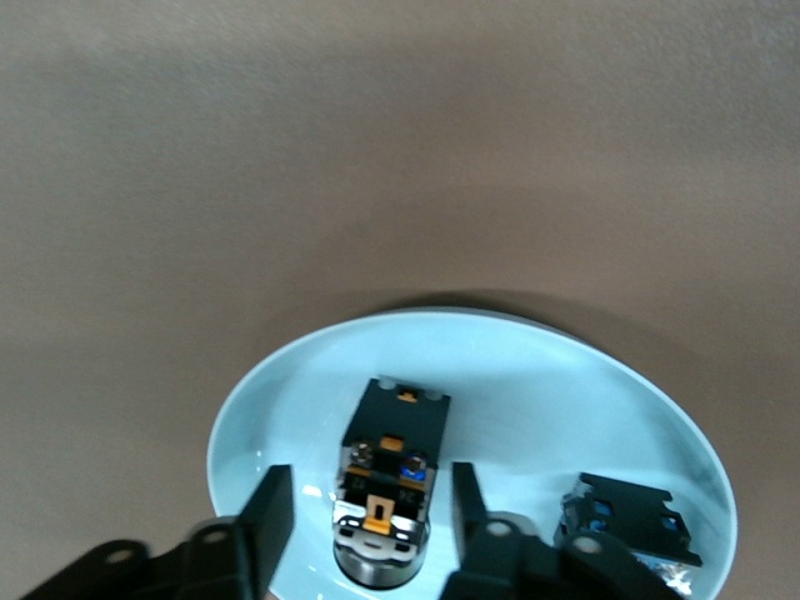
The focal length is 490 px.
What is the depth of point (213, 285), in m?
0.16
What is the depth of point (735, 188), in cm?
12.1
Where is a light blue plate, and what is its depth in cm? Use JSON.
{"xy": [525, 389], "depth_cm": 15.4}
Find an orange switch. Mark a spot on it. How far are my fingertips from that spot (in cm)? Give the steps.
Where the fingertips would meet: at (373, 488), depth ≈ 16.4 cm
Orange switch: at (389, 489), depth ≈ 13.8 cm
Ahead = object depth - fingertip depth = 13.8 - 16.4 = -2.6 cm
Right of the fingertips ≈ 0.6 cm
Down from the fingertips ≈ -1.0 cm
Total distance = √(ahead² + right² + down²) = √((-2.6)² + 0.6² + (-1.0)²) = 2.8 cm
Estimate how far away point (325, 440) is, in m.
0.18
